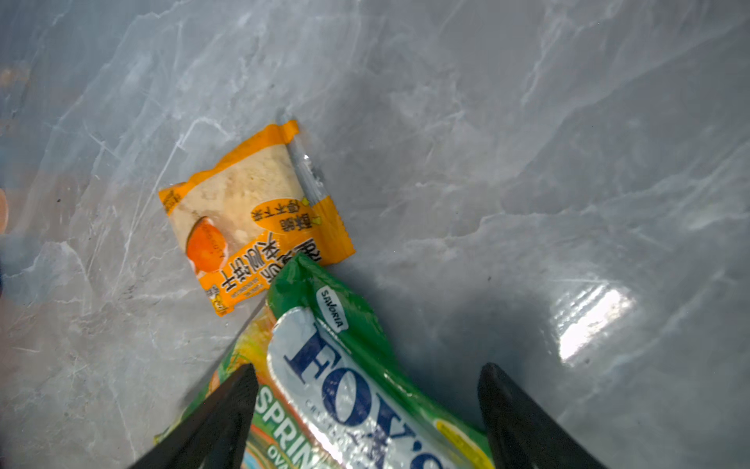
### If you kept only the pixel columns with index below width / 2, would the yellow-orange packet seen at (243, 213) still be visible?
yes

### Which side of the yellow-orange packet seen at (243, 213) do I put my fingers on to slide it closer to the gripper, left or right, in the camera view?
left

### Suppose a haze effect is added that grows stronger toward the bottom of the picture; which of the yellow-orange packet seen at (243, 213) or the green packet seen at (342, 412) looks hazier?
the green packet

